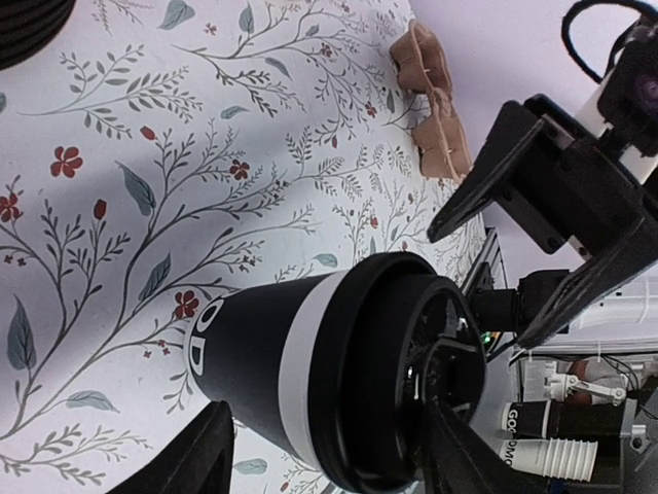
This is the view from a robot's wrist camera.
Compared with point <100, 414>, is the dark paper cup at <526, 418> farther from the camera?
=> yep
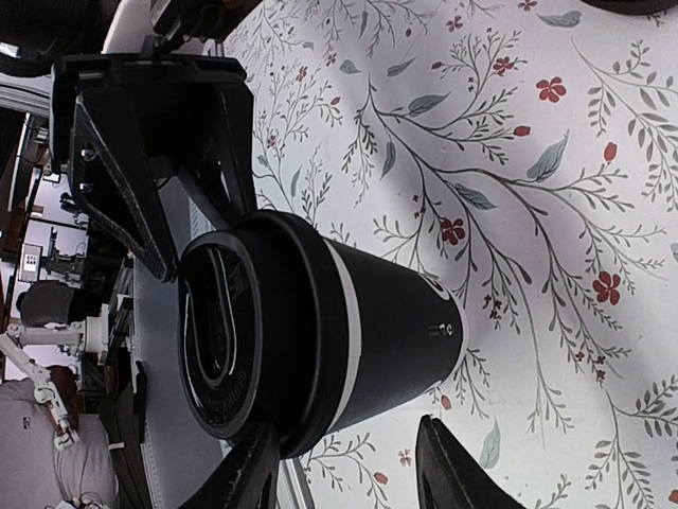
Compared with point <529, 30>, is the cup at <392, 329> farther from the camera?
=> nope
